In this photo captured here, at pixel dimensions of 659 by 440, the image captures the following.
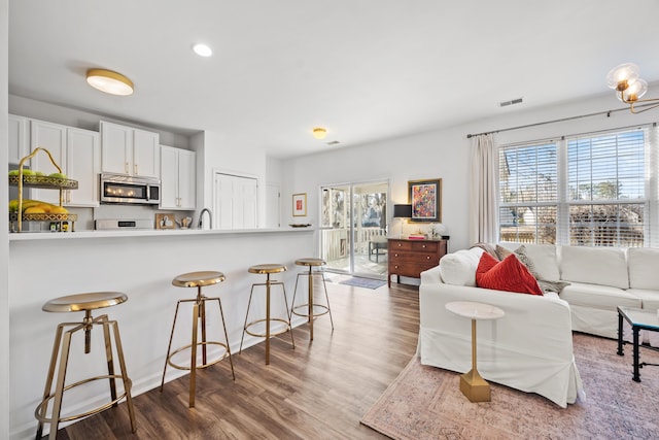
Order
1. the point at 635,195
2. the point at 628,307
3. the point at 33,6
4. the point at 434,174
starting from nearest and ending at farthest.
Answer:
1. the point at 33,6
2. the point at 628,307
3. the point at 635,195
4. the point at 434,174

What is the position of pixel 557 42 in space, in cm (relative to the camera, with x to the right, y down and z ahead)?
(200, -155, 245)

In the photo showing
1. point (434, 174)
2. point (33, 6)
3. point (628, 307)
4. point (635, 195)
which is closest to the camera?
point (33, 6)

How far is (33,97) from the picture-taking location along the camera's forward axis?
346 centimetres

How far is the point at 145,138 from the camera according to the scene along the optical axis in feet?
14.0

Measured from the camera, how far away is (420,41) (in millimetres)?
2414

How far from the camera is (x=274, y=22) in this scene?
7.20 feet

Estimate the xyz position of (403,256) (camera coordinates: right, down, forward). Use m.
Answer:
(1.26, 0.62, 4.78)

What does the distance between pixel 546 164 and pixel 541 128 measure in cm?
51

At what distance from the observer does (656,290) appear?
9.25ft

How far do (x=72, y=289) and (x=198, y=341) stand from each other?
95 cm

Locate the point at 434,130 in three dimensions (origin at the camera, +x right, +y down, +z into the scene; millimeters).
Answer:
(1800, -1543, 4812)

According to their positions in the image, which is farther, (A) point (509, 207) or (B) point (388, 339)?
(A) point (509, 207)

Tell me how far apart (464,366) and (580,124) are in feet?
11.9

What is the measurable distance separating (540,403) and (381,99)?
10.9 ft

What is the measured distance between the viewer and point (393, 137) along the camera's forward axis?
5234 millimetres

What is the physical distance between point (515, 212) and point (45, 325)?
5.11 m

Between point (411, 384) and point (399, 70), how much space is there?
2855 millimetres

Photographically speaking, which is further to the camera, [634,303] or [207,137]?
[207,137]

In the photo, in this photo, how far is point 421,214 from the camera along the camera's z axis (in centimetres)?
496

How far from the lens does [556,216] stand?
3867 millimetres

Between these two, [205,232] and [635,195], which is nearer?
[205,232]

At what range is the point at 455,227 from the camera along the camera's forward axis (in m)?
4.62
